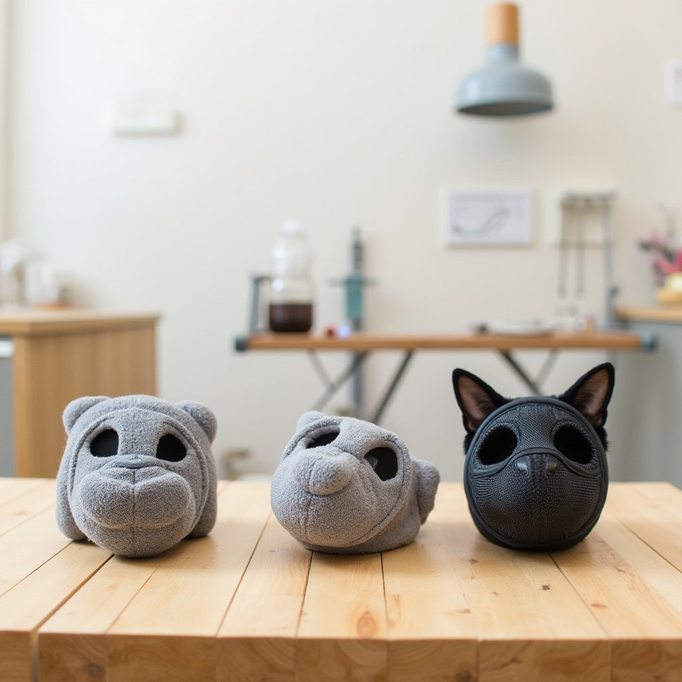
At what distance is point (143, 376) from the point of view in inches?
105

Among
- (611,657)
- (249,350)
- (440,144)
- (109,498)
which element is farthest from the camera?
(440,144)

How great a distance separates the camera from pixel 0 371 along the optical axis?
75.2 inches

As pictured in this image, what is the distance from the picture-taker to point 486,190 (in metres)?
2.97

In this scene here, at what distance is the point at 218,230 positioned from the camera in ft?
9.90

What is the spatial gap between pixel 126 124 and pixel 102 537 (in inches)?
98.1

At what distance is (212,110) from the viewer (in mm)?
2998

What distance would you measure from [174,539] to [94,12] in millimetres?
2739

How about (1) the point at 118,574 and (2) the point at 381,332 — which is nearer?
(1) the point at 118,574

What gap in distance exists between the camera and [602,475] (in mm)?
809

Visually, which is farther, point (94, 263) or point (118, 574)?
point (94, 263)

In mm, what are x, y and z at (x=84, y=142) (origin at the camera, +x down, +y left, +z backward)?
(-760, 979, -3049)

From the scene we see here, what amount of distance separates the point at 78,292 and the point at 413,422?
1377 mm

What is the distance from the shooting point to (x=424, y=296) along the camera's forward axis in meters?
2.99

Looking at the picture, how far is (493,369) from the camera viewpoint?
3.01 m

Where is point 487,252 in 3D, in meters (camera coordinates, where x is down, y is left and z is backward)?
(-0.33, -0.55, -2.98)

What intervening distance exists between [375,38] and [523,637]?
2.70 metres

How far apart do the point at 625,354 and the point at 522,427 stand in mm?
2162

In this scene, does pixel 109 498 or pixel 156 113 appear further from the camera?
pixel 156 113

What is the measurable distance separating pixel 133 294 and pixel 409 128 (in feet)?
4.00

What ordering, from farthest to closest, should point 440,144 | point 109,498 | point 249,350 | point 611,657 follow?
point 440,144 → point 249,350 → point 109,498 → point 611,657

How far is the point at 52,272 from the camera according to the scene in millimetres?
2912

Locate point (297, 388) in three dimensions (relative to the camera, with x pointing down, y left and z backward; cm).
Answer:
(18, 17, -304)
